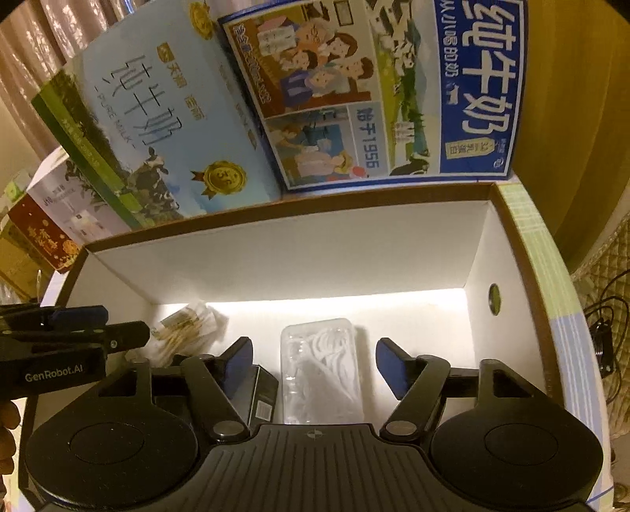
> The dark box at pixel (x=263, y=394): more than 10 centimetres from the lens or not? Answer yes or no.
Yes
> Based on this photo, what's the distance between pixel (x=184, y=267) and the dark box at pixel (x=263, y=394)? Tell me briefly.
Just about 12.4 centimetres.
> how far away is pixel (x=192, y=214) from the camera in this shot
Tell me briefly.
33.0 centimetres.
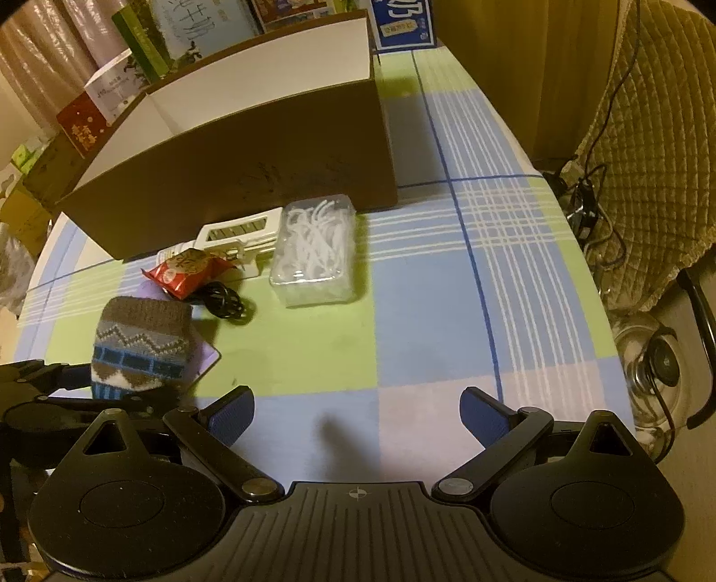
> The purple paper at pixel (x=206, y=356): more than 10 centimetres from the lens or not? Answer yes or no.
Yes
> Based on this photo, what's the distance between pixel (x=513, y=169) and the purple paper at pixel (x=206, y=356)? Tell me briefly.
Just about 31.3 centimetres.
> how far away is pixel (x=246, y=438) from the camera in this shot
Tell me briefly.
20.9 centimetres.
